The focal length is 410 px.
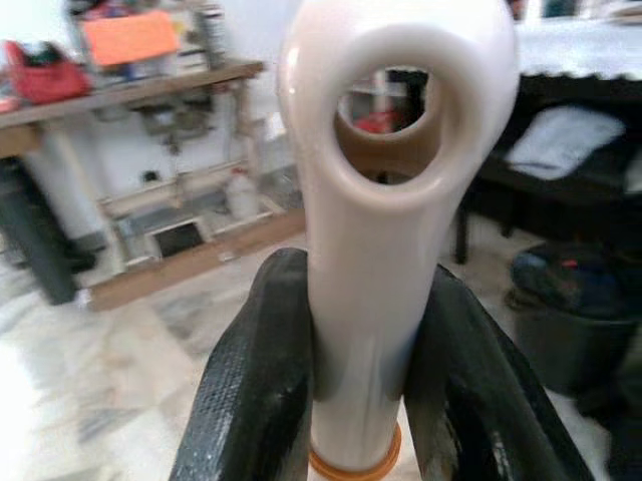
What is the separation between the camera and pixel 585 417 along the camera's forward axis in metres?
0.919

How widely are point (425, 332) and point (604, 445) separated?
1.072 meters

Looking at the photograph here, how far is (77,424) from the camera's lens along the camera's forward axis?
107.8 cm

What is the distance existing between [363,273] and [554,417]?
3.9 centimetres

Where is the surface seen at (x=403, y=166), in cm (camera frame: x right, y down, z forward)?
(1.2, -1.2, 6.6)

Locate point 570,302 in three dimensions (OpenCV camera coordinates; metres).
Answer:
(0.526, 0.134, 0.880)

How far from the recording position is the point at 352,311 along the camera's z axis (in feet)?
0.214

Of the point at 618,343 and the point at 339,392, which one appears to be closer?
the point at 339,392

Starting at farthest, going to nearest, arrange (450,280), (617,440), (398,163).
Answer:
(617,440)
(450,280)
(398,163)

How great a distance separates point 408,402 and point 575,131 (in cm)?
112.5

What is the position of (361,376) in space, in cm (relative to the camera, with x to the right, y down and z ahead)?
(0.6, 2.5, 7.5)

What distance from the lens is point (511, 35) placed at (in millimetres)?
68

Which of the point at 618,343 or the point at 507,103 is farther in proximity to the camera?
the point at 618,343

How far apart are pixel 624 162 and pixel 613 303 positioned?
318mm

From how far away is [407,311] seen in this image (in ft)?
0.220

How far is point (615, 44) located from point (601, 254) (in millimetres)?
462

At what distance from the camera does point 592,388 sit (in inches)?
35.99

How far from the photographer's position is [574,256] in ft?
3.185

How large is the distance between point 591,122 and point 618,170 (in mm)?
164

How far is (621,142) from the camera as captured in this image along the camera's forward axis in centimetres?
99.4

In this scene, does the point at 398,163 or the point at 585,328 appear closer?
the point at 398,163

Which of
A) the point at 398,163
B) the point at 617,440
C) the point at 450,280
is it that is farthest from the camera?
the point at 617,440

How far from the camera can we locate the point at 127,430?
1042mm
